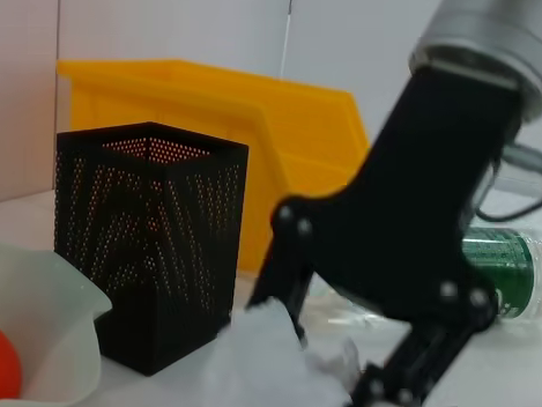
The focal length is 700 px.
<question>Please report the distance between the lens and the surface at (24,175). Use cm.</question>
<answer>60.4 cm</answer>
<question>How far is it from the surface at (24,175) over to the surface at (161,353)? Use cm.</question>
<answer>30.9 cm</answer>
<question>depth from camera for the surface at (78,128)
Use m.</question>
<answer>0.549 m</answer>
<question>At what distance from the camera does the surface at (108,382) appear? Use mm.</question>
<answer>345 mm</answer>
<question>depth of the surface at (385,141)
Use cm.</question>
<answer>24.4 cm</answer>
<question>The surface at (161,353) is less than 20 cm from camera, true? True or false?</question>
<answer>false</answer>
